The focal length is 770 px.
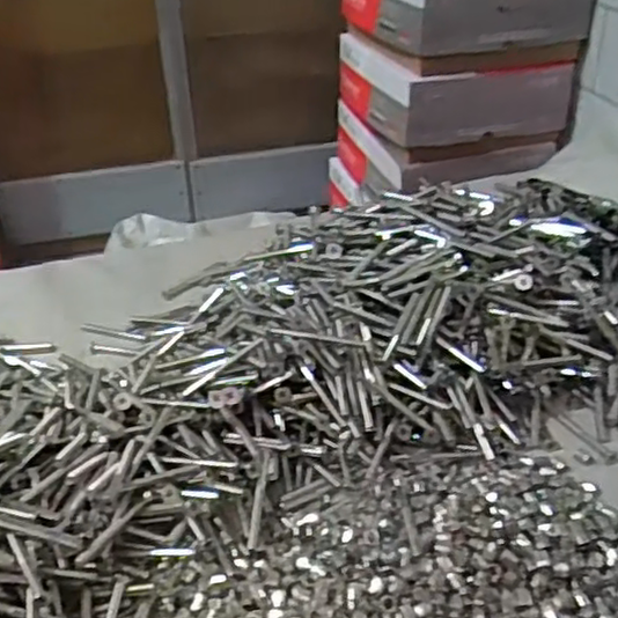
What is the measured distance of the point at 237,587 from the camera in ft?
1.62

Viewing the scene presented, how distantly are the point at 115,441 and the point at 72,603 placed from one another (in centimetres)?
12.2

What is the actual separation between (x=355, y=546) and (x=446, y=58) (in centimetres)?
92.7

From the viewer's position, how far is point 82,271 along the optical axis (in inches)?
33.16

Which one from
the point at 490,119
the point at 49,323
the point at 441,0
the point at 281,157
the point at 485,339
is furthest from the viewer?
the point at 281,157

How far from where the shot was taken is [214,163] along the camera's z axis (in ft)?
5.67

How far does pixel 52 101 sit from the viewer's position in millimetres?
1596

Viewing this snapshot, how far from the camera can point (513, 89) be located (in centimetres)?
129.3

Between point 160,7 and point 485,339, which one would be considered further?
point 160,7

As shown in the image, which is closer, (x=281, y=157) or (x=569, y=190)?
(x=569, y=190)

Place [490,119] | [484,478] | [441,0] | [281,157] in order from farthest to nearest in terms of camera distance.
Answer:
[281,157]
[490,119]
[441,0]
[484,478]

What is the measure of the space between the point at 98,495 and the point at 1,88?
4.221 ft

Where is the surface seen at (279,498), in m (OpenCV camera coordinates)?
(-0.022, 0.142, 0.574)

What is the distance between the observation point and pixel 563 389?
0.65 m

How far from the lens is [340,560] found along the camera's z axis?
0.50 metres

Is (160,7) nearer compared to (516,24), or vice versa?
(516,24)

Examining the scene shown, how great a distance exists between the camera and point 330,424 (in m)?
0.59

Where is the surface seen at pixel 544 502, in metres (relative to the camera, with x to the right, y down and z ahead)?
(0.164, 0.135, 0.539)

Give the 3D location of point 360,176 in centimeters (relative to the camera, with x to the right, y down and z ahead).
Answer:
(9.8, -25.3, 150.0)

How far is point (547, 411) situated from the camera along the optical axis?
635 millimetres

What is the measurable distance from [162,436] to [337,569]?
0.17 metres

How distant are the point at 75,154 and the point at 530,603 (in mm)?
1438

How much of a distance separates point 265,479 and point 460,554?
0.483 ft
